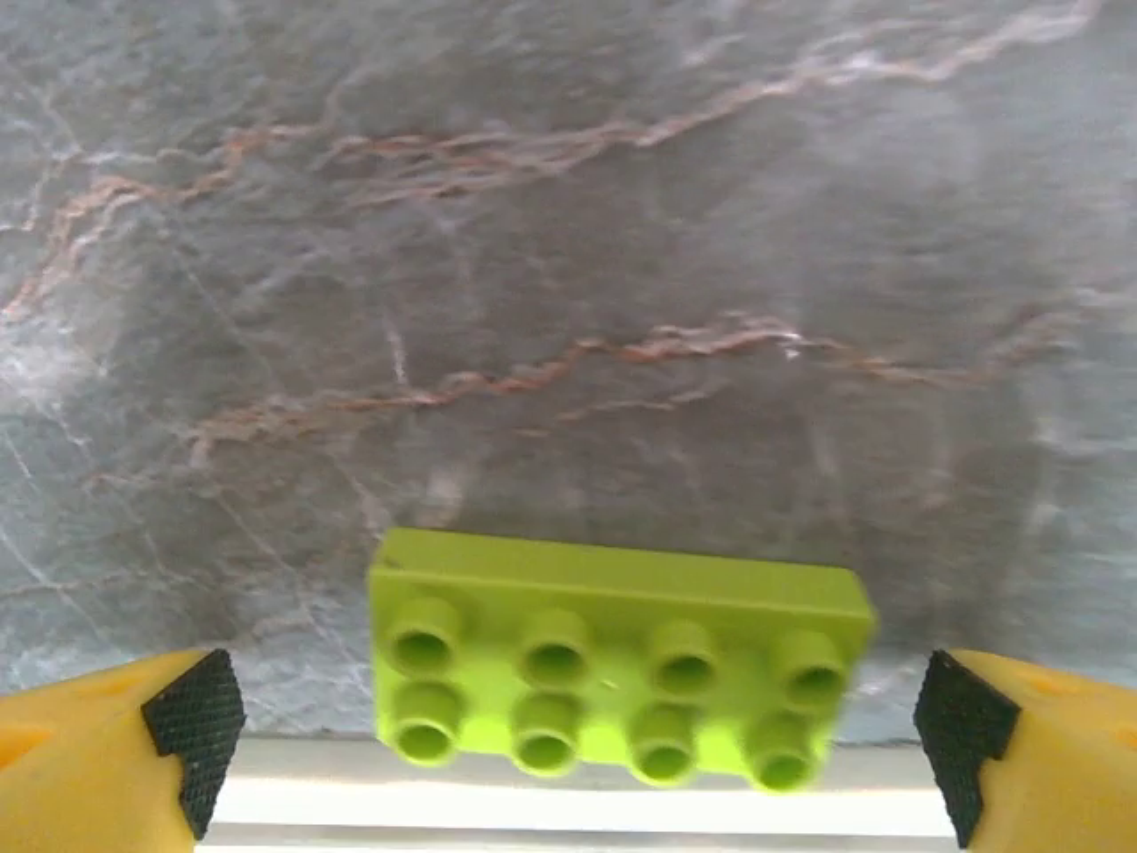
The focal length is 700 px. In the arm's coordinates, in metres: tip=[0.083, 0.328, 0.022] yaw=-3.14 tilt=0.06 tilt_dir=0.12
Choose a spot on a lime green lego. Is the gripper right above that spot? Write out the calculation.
Lime green lego: pixel (620, 658)
Spot straight below the gripper: (578, 681)
Error right in the picture: about 0.006 m
Error up in the picture: about 0.007 m
Picture right, in the arm's axes = (cos(yaw), sin(yaw)) = (cos(-3.14), sin(-3.14)) = (-1.000, -0.002)
Picture up, in the arm's axes = (-sin(yaw), cos(yaw)) = (0.002, -1.000)
Move = error right * picture right + error up * picture up = 0.006 * (-1.000, -0.002) + 0.007 * (0.002, -1.000) = (-0.006, -0.007) m
New position = tip + move = (0.083, 0.328) + (-0.006, -0.007) = (0.077, 0.321) m
Distance to move = sqrt((-0.006)^2 + (-0.007)^2) = 0.009 m
Lined up (within 0.02 m)? 0.009 < 0.02, so yes
